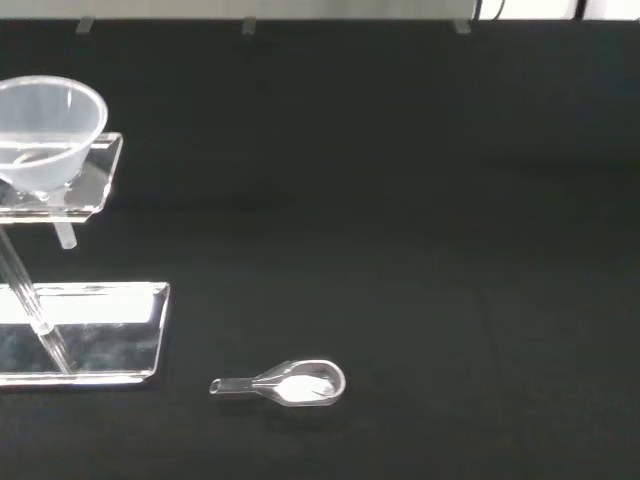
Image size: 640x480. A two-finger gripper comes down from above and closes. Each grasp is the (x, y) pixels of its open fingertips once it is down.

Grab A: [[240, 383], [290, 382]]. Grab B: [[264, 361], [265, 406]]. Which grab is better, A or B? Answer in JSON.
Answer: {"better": "B", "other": "finger_hits_object"}

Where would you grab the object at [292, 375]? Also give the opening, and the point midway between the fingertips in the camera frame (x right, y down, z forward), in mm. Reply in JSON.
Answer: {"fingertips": [[244, 380], [351, 387]], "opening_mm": 87, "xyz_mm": [-20, 117, 498]}

